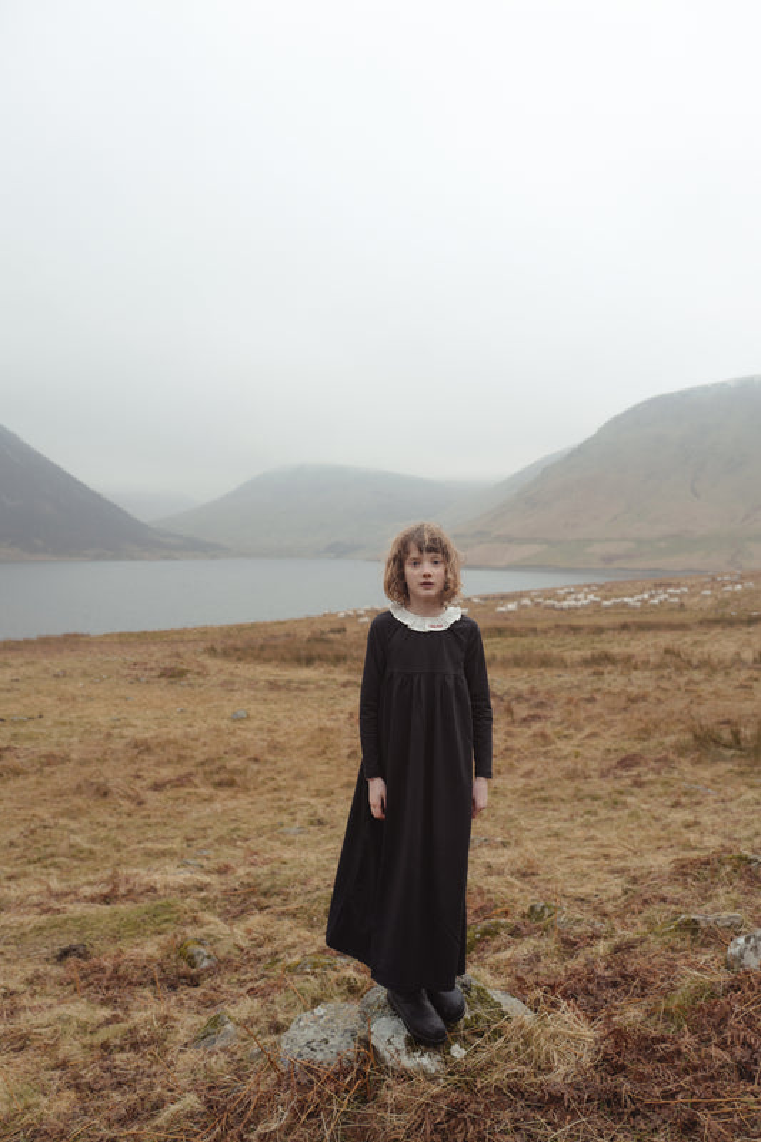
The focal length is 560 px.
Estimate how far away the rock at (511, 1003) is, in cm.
277.6
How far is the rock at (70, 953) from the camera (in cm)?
401.0
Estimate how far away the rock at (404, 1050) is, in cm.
250.4
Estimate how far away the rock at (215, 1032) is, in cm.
291.8
